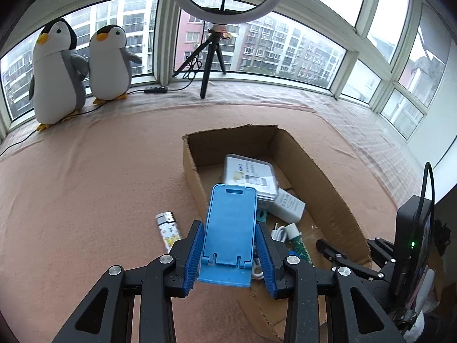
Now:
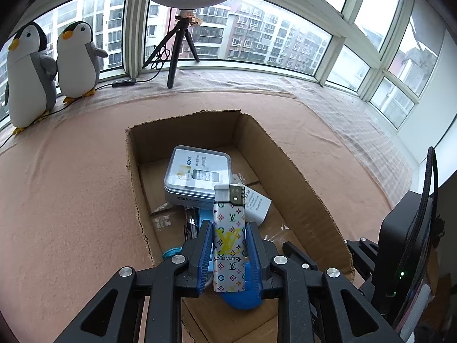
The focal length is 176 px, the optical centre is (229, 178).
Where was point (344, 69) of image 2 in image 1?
[356, 80]
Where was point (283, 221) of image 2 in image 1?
[312, 221]
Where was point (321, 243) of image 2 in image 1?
[344, 238]
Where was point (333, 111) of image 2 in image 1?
[348, 124]
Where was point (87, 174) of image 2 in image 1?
[132, 175]
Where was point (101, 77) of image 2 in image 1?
[132, 82]
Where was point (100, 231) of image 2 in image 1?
[152, 228]
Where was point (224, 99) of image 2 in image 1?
[254, 113]
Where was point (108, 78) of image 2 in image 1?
[139, 84]
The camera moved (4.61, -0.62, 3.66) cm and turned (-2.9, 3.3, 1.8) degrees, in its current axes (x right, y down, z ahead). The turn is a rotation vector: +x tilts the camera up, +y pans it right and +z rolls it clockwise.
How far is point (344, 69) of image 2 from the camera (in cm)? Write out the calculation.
Same point in image 1: (356, 80)
Lens distortion: too large to triangulate
Depth by eye ≈ 82.3 cm
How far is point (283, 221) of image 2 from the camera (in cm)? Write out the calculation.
Same point in image 1: (312, 221)
Lens distortion: too large to triangulate
Depth by eye ≈ 22.1 cm
